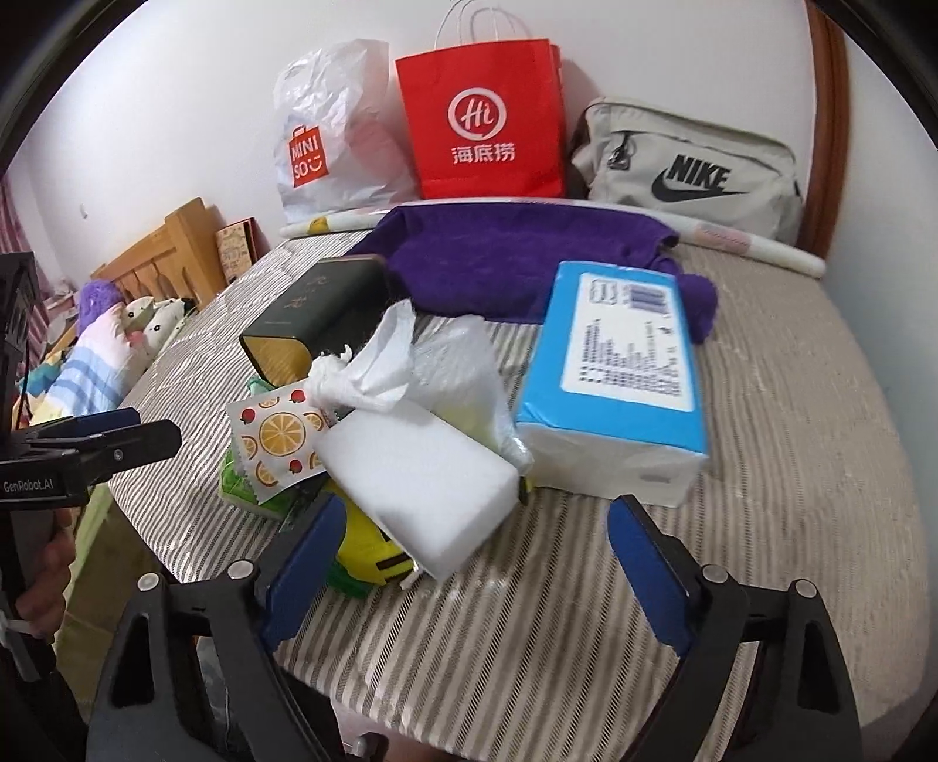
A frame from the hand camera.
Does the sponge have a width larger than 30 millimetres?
Yes.
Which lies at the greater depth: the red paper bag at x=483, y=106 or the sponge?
red paper bag
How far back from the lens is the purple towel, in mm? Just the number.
368
